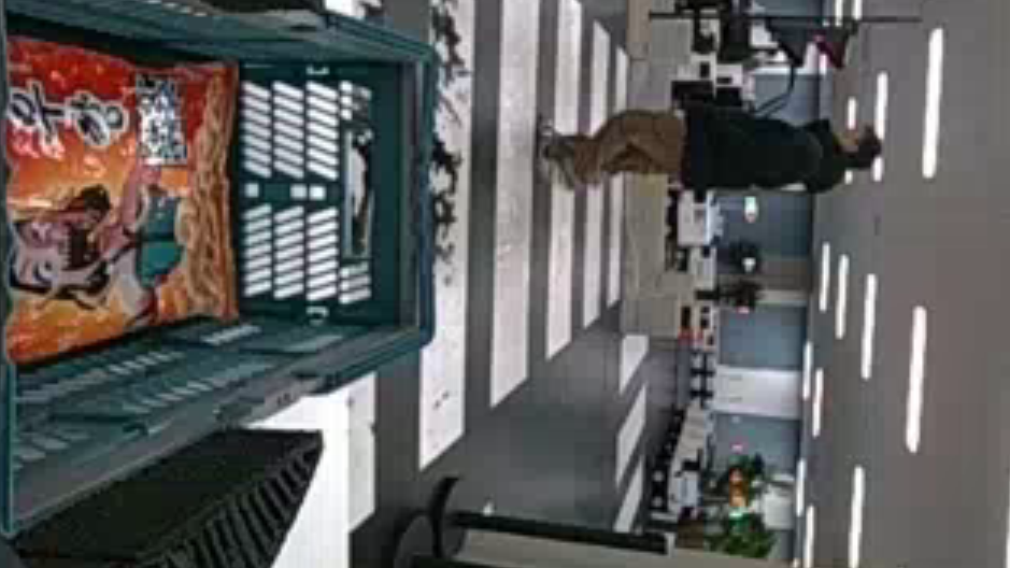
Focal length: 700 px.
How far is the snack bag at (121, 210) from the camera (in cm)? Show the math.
Physical span ≈ 14.8 cm
Endpoints: (121, 59), (121, 334)
Span in pixels = 334 − 59 = 275 px
Distance from the camera = focal length × physical span ÷ span in pixels = 700 × 14.8 ÷ 275 = 37.7 cm
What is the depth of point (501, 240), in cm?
333.5
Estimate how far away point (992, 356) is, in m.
4.398
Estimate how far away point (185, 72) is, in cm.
41.8
